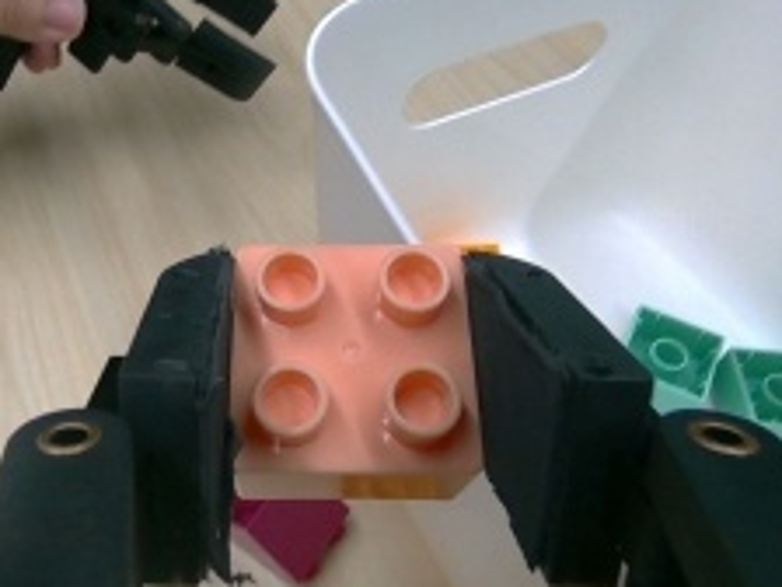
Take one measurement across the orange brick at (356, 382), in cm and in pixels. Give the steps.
Actual span ≈ 3.5 cm
Opposite edges: (356, 246), (356, 497)
Span in pixels = 497 − 246 = 251 px
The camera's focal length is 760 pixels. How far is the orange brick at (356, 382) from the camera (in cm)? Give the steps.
Depth = focal length × actual span ÷ span in pixels = 760 × 3.5 ÷ 251 = 10.6 cm
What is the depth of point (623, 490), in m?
0.074
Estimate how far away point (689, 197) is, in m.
0.311
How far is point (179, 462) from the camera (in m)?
0.073
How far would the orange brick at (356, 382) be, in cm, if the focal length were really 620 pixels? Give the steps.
Depth = focal length × actual span ÷ span in pixels = 620 × 3.5 ÷ 251 = 8.6 cm
